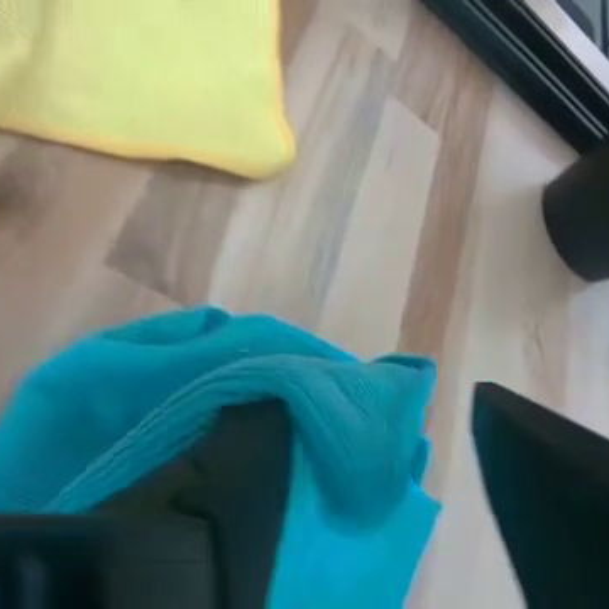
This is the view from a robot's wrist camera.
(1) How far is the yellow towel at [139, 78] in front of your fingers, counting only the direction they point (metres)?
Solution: 0.142 m
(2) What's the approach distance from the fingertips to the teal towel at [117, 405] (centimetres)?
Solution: 4.7 cm
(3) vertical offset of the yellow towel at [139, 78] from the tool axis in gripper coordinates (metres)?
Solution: up 0.065 m
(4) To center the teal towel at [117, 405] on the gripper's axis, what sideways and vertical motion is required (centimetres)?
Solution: left 7.4 cm, down 2.8 cm
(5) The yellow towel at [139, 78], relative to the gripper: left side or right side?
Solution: left
